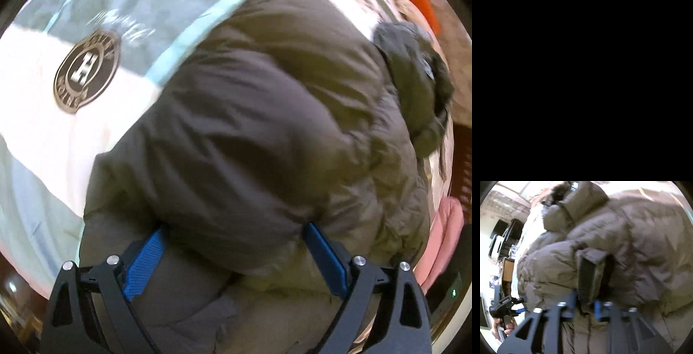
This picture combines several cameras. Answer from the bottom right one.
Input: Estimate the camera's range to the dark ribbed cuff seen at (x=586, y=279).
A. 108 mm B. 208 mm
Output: A. 108 mm
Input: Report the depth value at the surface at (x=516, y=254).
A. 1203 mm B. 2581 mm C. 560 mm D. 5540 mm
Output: C. 560 mm
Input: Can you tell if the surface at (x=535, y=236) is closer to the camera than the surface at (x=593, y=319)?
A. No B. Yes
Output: A. No
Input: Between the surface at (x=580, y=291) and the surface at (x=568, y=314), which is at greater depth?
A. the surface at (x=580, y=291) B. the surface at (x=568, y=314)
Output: A. the surface at (x=580, y=291)
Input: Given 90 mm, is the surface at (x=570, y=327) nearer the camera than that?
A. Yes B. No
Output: B. No
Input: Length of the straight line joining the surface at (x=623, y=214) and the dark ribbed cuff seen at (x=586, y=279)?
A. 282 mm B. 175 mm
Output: B. 175 mm
